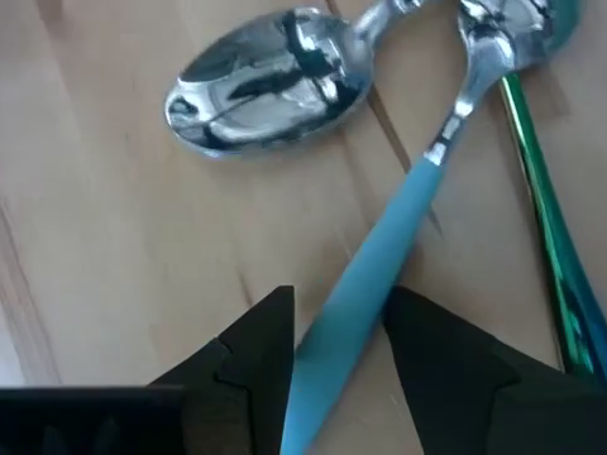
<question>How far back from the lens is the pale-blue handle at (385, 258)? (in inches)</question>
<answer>3.5</answer>
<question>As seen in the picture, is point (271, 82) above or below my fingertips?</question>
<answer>above</answer>
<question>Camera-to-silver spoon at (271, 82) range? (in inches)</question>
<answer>3.8</answer>
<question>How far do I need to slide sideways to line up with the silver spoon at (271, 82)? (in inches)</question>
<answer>0.7 to the left</answer>
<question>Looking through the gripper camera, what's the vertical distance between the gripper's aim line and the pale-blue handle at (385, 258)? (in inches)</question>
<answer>0.8 up</answer>
